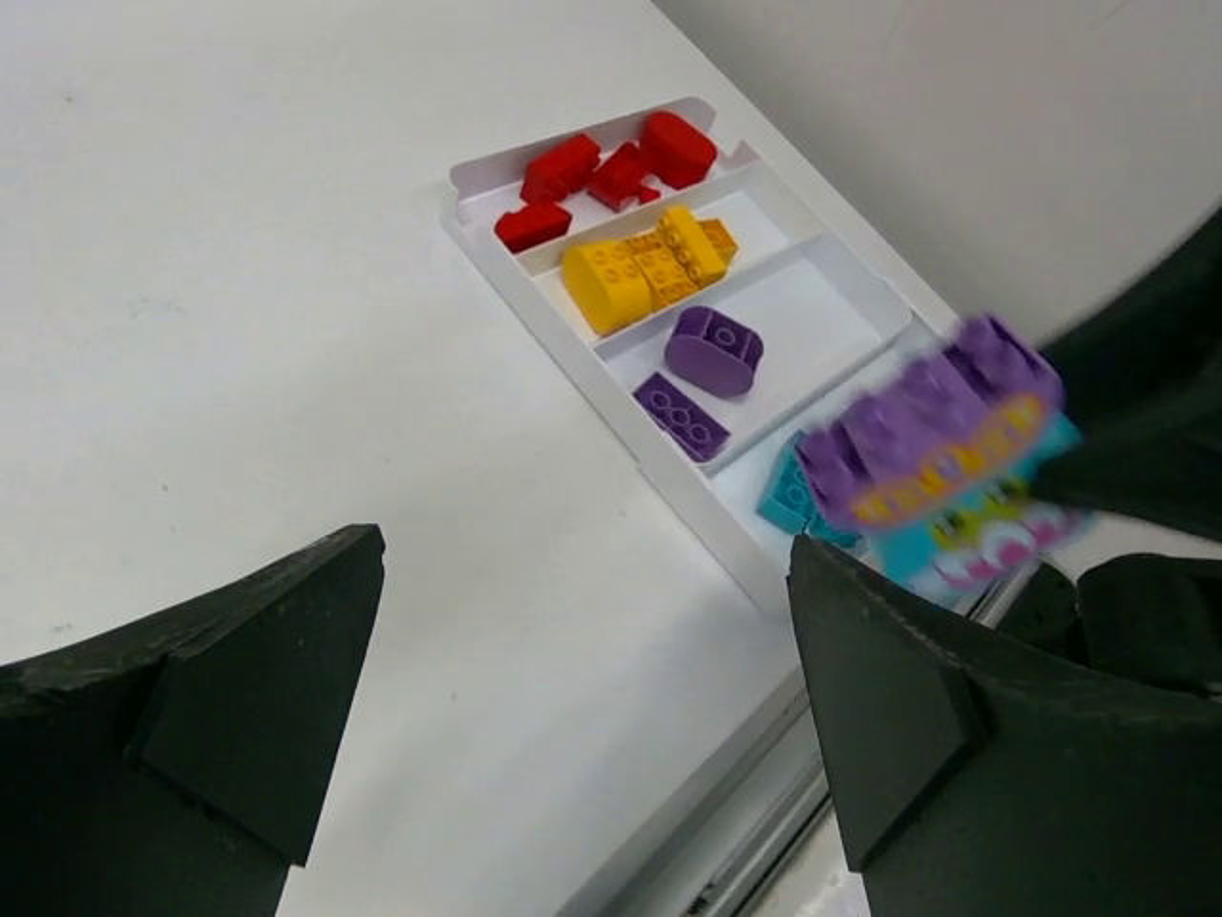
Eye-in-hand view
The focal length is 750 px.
The real-world width of the yellow brick @ <604, 281> is close to 1.9 inches.
As for the yellow brick @ <604, 281> and the white tray @ <825, 314>, the farther away is the white tray.
Width-wise, the purple lego @ <715, 352> comes in at 2.3 inches.
